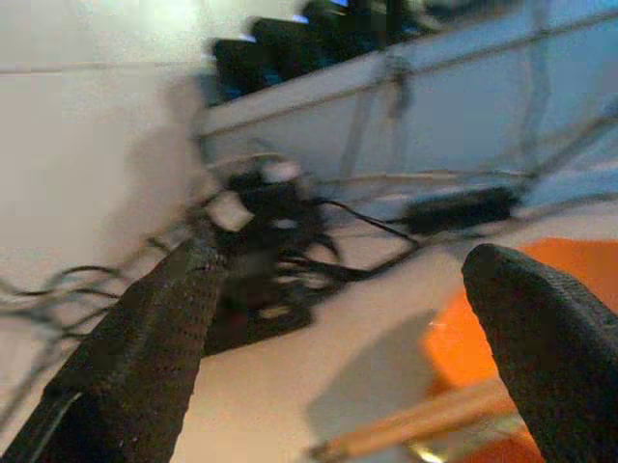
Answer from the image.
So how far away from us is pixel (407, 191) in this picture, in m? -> 0.567 meters.
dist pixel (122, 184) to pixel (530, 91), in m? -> 0.552 meters.
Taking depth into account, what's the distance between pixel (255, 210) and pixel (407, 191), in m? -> 0.221 meters.
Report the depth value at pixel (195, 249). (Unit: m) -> 0.093 meters.
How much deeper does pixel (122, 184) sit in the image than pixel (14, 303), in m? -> 0.135 meters.
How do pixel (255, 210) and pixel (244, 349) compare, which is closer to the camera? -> Pixel (244, 349).
